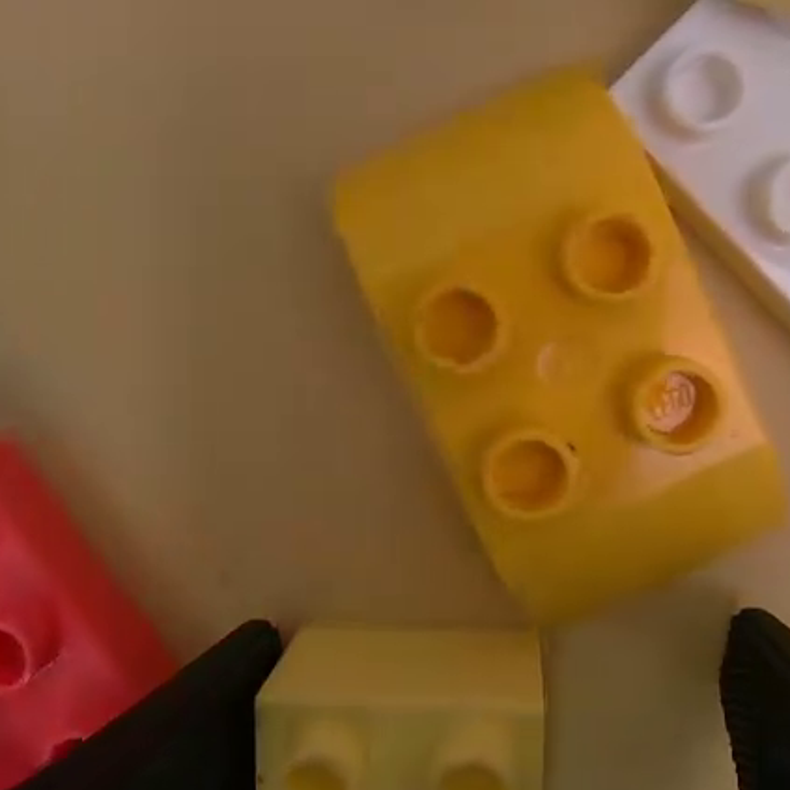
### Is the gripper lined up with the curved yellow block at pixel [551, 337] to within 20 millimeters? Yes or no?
No.

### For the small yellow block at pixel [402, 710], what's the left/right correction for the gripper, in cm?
Left by 1 centimeter.

